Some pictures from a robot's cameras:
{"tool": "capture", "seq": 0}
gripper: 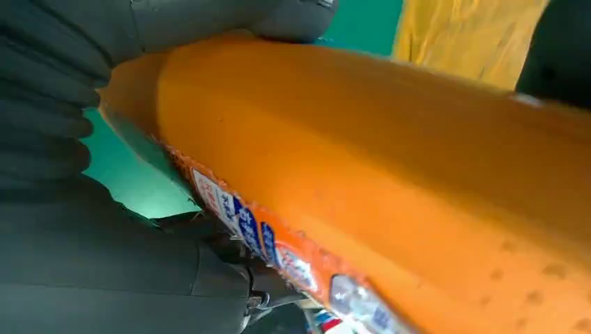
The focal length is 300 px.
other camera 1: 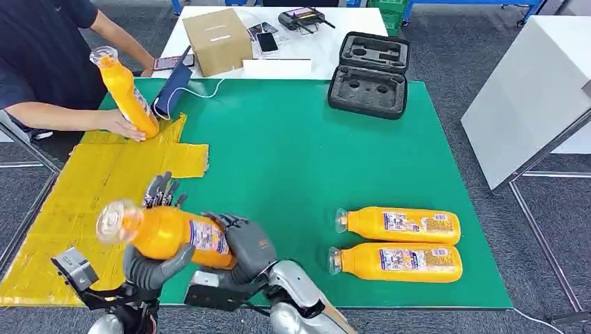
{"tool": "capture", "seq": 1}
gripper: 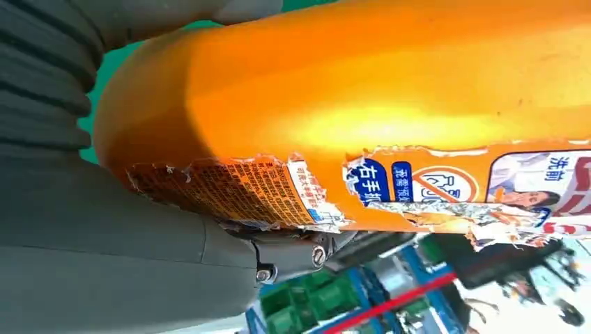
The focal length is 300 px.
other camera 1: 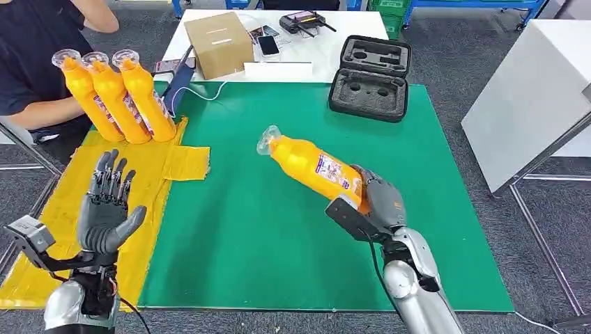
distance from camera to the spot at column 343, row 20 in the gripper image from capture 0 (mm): 328
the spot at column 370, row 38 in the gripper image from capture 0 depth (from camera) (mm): 360
